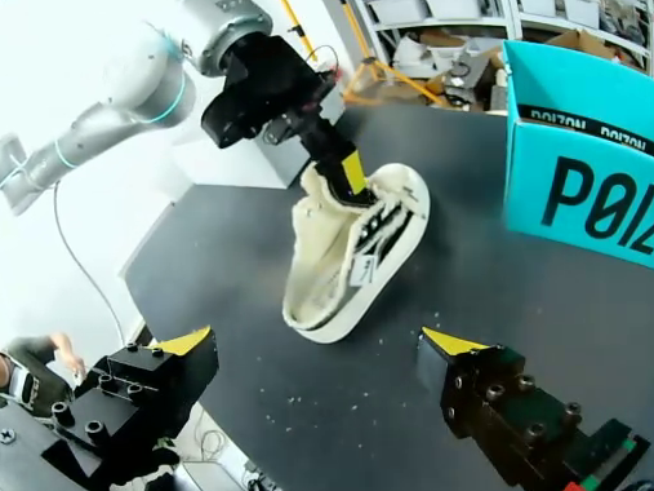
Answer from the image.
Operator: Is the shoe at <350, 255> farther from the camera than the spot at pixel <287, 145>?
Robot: No
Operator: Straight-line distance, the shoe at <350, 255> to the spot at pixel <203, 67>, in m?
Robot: ~0.243 metres
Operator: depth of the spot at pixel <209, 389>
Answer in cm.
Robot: Depth: 32.3 centimetres.
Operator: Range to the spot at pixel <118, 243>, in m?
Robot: About 1.266 metres.
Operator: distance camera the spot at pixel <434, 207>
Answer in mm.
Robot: The spot at pixel <434, 207> sits about 357 millimetres away.
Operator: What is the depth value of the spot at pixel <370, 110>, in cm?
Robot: The spot at pixel <370, 110> sits about 57.9 centimetres away.
